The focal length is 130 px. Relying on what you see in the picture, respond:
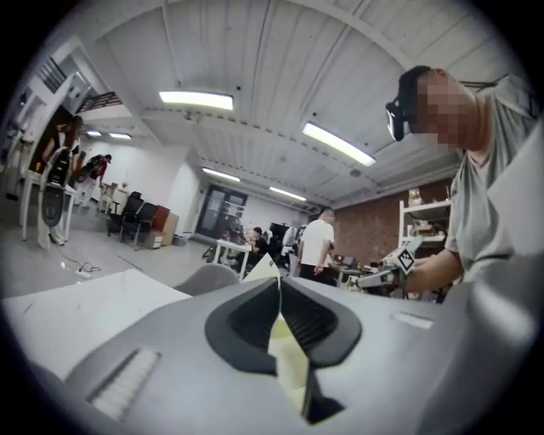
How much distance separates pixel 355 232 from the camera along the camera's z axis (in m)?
3.052

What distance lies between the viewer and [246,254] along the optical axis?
6.953 ft

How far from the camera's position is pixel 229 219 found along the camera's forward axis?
445.2cm

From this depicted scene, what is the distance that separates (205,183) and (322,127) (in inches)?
171.97

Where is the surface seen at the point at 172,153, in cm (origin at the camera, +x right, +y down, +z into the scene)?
(-285.6, -176.0, 281.7)

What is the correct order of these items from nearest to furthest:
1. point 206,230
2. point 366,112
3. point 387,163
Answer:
point 366,112 → point 387,163 → point 206,230

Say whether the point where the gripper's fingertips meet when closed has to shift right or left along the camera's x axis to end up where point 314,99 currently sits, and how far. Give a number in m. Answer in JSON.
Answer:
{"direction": "right", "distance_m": 0.534}

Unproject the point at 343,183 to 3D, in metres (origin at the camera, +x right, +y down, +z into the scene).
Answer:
(1.892, -0.875, 3.197)

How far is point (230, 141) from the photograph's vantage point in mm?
2629

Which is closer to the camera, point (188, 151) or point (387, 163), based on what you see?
point (387, 163)

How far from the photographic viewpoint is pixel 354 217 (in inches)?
128.21

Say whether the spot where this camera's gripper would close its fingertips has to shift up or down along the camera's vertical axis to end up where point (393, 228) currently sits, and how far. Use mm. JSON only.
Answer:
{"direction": "down", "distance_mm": 219}

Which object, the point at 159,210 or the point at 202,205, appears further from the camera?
the point at 202,205

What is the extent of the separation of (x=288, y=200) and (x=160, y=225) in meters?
3.988

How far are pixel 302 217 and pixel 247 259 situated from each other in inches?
113.42

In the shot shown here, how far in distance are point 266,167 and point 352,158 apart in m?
2.213

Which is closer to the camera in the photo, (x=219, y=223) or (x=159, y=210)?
(x=159, y=210)

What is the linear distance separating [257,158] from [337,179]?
85.32 inches

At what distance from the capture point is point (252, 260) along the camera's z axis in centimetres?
274.8

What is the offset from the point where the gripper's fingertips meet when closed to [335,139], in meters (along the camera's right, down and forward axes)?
(0.814, -1.088, 1.378)

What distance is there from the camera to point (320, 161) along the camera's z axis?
2.348 m

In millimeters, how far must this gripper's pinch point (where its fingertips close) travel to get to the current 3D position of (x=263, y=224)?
4435

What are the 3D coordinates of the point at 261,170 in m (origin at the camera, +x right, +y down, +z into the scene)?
(-0.403, -1.382, 3.735)

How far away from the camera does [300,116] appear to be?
1667 millimetres

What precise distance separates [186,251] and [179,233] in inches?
42.24

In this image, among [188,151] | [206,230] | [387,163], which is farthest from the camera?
[206,230]

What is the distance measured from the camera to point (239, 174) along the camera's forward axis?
3.974 m
